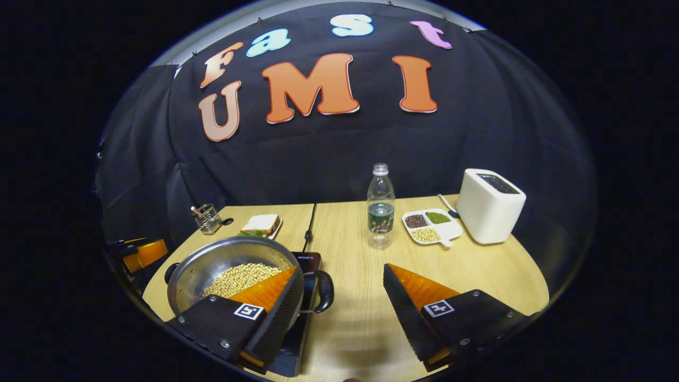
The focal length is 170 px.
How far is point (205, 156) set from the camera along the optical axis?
0.65m

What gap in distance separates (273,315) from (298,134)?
0.63m

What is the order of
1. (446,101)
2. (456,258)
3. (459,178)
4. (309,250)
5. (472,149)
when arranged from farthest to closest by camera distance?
1. (459,178)
2. (472,149)
3. (446,101)
4. (309,250)
5. (456,258)

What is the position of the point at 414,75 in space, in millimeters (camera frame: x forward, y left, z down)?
(437, -286, -518)

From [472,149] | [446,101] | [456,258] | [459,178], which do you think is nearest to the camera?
[456,258]

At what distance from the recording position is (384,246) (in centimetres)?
38.2

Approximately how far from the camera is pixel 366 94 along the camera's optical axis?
50.2 cm

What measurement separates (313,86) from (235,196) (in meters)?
0.68

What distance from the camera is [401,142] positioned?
0.58 meters

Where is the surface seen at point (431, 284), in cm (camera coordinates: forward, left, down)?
(9.4, -6.6, 7.3)

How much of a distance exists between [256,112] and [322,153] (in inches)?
13.30

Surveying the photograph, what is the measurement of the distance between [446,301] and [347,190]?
0.63 metres

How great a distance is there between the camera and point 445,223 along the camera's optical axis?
407 millimetres

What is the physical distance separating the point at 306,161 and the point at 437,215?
0.52 m

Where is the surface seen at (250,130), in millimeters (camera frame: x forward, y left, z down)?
(577, 364, -302)

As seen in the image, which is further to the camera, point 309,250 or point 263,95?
point 263,95

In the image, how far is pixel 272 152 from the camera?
0.62 metres

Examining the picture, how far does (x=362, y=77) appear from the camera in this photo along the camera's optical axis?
1.533 ft

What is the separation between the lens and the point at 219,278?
23.3 cm

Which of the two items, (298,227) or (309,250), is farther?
(298,227)

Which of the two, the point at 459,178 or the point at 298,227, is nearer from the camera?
the point at 298,227

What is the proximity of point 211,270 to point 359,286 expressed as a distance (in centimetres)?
30.6

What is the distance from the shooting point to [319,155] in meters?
0.62
